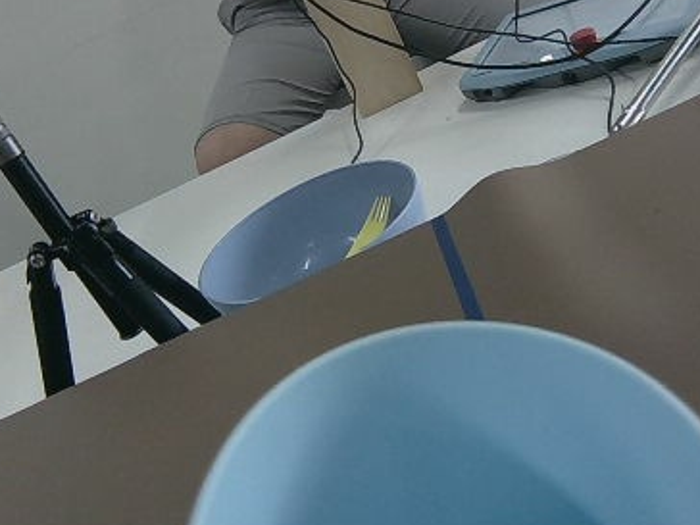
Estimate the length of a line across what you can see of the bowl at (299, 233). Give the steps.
Actual span ≈ 19.5 cm
Opposite edges: (198, 281), (414, 177)
Span in pixels = sqrt((414 - 198)^2 + (281 - 177)^2) = 240 px
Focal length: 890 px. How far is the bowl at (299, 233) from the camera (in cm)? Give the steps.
Depth = focal length * actual span / span in pixels = 890 * 19.5 / 240 = 72.3 cm
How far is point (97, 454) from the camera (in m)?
0.547
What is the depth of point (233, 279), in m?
0.749
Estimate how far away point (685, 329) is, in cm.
41.6
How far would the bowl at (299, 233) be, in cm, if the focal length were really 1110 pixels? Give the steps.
Depth = focal length * actual span / span in pixels = 1110 * 19.5 / 240 = 90.2 cm
